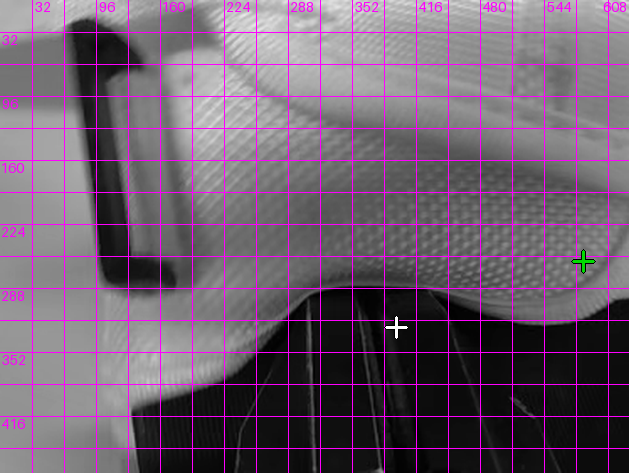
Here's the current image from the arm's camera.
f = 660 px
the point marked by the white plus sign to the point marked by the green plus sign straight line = 2.6 centimetres.
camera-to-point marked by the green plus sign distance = 7.9 centimetres.
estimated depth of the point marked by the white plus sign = 7.1 centimetres.
